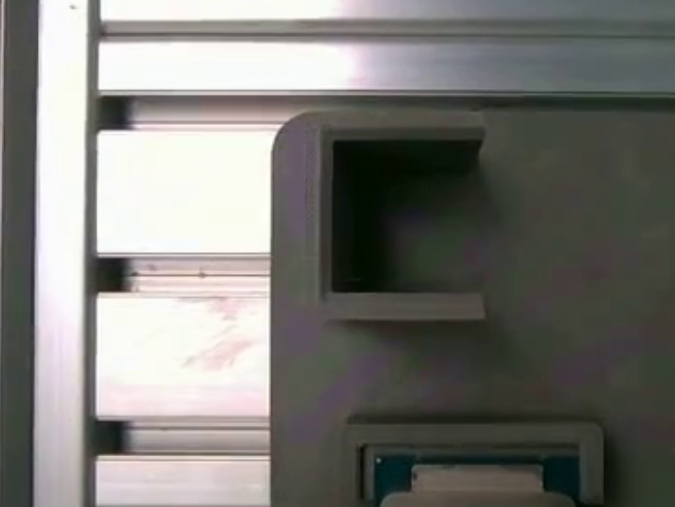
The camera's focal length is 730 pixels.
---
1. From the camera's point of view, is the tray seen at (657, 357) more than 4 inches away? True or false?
true
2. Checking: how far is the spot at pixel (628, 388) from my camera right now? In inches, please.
about 6.4 inches
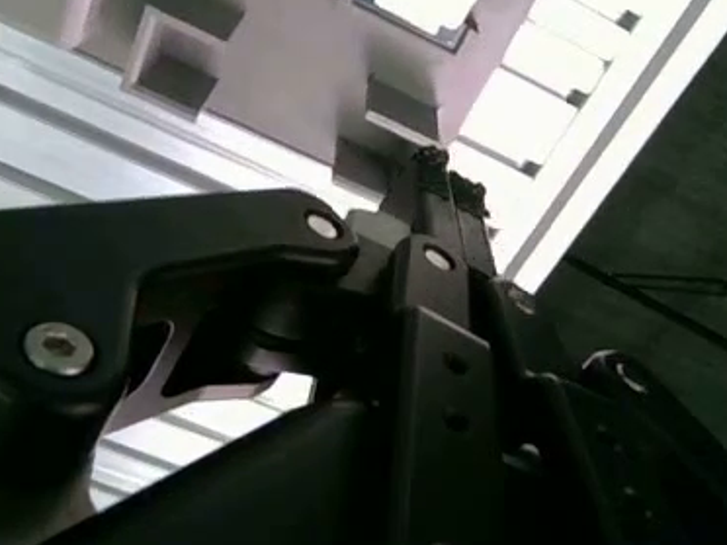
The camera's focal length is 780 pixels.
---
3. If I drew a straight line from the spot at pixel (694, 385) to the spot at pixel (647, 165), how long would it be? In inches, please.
about 19.1 inches
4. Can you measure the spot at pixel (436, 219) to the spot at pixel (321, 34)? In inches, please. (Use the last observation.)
about 8.5 inches
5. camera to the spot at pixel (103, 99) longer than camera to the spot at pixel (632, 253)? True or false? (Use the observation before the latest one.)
true
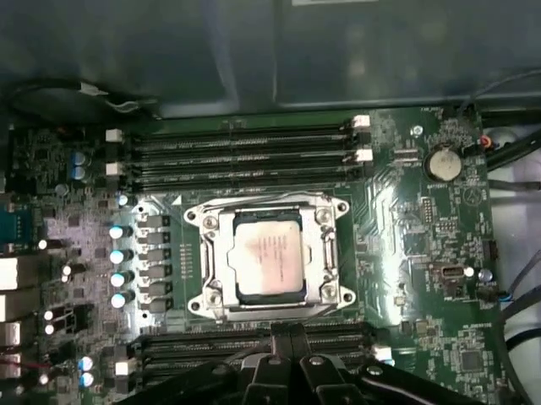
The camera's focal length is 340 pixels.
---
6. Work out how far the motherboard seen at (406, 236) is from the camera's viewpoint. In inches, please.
about 8.3 inches
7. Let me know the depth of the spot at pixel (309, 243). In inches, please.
about 8.0 inches
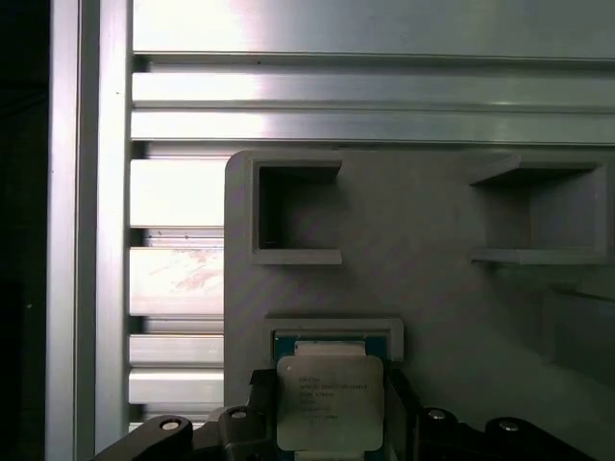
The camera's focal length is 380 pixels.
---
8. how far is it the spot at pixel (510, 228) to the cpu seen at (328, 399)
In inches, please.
about 4.2 inches
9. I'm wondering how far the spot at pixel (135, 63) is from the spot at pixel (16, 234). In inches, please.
about 41.8 inches
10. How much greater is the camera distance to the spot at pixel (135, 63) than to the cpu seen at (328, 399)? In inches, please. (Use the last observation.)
about 1.1 inches
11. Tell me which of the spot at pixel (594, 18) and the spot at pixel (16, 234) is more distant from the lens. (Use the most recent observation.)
the spot at pixel (16, 234)
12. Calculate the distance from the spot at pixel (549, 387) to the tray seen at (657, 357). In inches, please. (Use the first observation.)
about 1.0 inches
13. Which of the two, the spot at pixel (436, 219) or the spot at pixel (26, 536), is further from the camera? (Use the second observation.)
the spot at pixel (436, 219)
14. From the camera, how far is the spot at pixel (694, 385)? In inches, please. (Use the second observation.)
about 58.2 inches
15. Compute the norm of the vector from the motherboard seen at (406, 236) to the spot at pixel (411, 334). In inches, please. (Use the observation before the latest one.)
about 2.4 inches
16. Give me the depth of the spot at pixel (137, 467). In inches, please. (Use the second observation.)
about 19.3 inches
